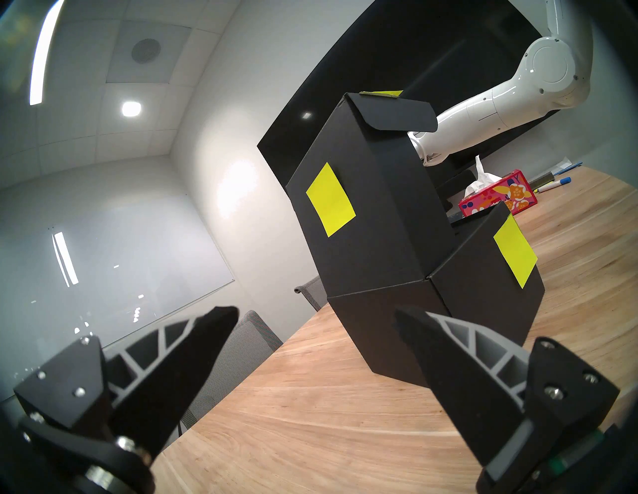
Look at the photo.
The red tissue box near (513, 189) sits 69 centimetres from the camera.
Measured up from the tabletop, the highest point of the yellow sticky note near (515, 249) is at 13 centimetres.
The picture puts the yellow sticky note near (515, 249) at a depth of 29 centimetres.
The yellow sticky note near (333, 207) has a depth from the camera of 32 centimetres.
